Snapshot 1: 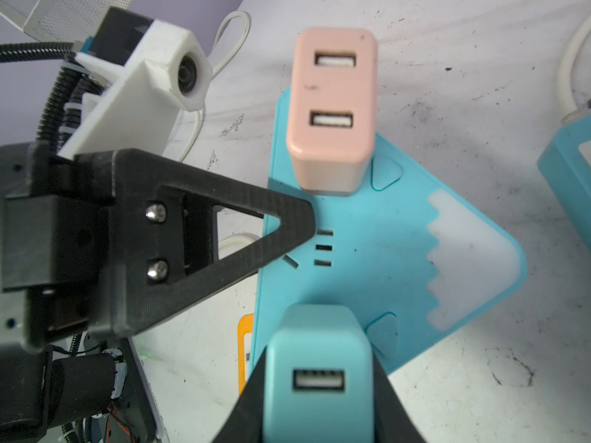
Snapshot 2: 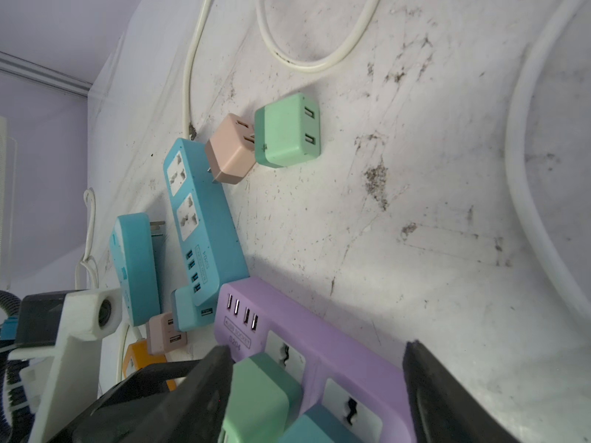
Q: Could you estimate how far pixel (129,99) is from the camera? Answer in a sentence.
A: It's 18.6 inches away.
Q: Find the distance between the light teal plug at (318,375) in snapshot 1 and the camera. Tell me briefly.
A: 2.4 inches.
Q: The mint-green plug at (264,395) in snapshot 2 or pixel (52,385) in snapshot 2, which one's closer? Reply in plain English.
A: The mint-green plug at (264,395) in snapshot 2, by the look of it.
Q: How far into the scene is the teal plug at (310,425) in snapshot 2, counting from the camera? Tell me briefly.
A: 5.0 inches or so.
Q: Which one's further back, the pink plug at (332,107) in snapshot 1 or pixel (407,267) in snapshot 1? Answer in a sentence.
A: Pixel (407,267) in snapshot 1 is further away.
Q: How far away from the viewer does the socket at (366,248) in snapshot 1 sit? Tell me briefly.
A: Close to 4.3 inches.
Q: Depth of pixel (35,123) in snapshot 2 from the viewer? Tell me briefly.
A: 25.5 inches.
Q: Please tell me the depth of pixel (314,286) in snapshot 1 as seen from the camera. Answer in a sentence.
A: That's 4.4 inches.
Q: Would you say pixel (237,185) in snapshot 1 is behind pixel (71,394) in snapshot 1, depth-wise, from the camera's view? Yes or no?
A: no
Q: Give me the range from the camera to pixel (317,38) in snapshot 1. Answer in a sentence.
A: The depth is 2.9 inches.
